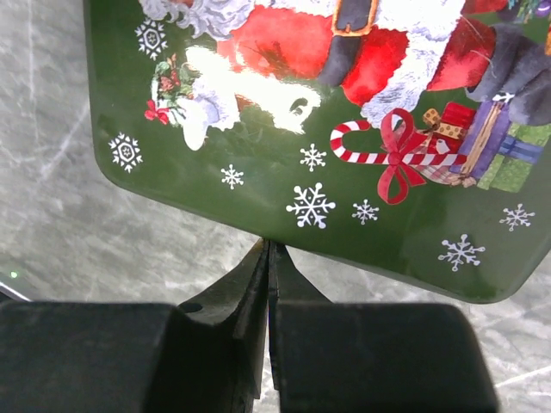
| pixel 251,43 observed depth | 4.1 inches |
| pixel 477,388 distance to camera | 1.2 inches |
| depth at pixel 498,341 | 7.5 inches |
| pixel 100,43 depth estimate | 4.6 inches |
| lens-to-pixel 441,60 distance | 3.6 inches |
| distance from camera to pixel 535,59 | 3.5 inches |
